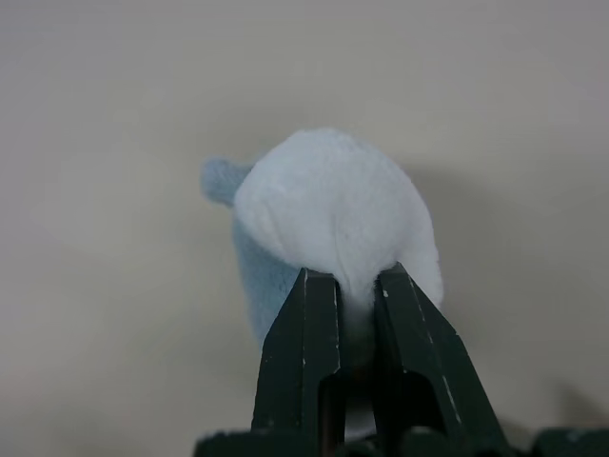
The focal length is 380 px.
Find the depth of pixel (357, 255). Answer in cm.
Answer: 7.9 centimetres.
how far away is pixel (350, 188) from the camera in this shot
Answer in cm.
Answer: About 8.3 centimetres from the camera.
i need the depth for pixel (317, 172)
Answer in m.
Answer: Approximately 0.086 metres.
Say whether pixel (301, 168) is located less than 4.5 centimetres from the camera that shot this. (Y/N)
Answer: N
